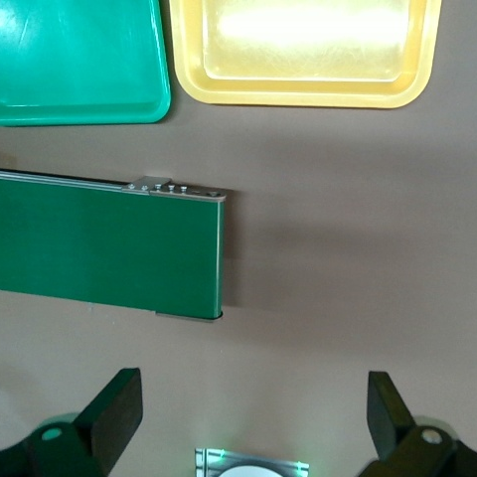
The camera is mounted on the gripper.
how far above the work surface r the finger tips About 32.9 cm
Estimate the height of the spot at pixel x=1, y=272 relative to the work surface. About 7.2 cm
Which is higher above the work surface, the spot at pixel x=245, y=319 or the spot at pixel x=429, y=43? The spot at pixel x=429, y=43
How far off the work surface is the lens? About 45.7 cm
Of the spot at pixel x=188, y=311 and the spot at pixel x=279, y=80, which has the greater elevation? The spot at pixel x=188, y=311
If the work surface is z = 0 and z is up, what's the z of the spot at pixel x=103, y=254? About 7.0 cm
